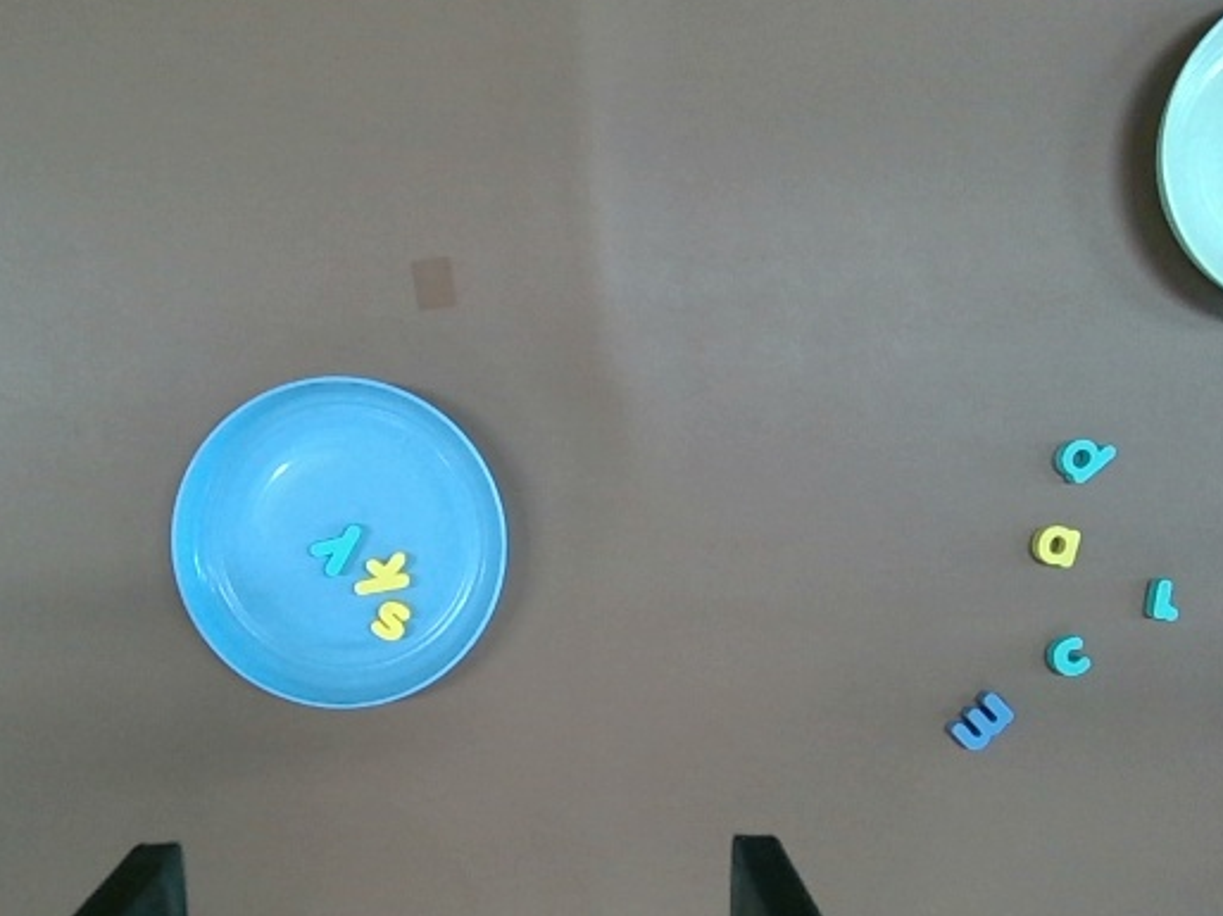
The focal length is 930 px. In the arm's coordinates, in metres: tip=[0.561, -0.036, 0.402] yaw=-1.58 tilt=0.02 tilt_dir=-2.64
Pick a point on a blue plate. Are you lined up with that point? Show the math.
Blue plate: pixel (336, 526)
Where the gripper would land: (498, 543)
Gap right in the image ≈ -0.098 m
Gap up in the image ≈ 0.010 m
Image right, in the arm's axes = (cos(yaw), sin(yaw)) = (cos(-1.58), sin(-1.58)) = (-0.009, -1.000)
Image up, in the arm's axes = (-sin(yaw), cos(yaw)) = (1.000, -0.009)
Move = gap right × image right + gap up × image up = -0.098 × (-0.009, -1.000) + 0.010 × (1.000, -0.009) = (0.011, 0.098) m
Target = tip + move = (0.561, -0.036) + (0.011, 0.098) = (0.572, 0.062) m
Distance to move = √(0.011² + 0.098²) = 0.099 m
Lined up (within 0.02 m)? 0.099 ≥ 0.02, so no
